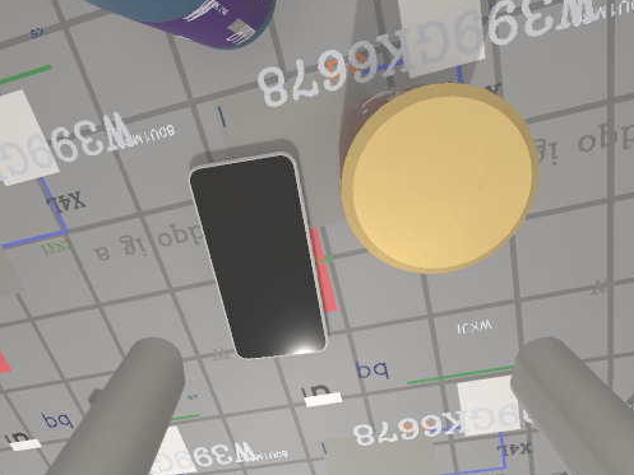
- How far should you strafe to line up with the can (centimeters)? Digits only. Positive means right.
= +3.2
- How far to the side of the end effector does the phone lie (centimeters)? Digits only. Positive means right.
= -4.0
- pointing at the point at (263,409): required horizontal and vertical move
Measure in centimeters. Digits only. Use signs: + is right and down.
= -4.5, +17.8
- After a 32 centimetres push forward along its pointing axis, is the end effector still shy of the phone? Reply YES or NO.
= NO
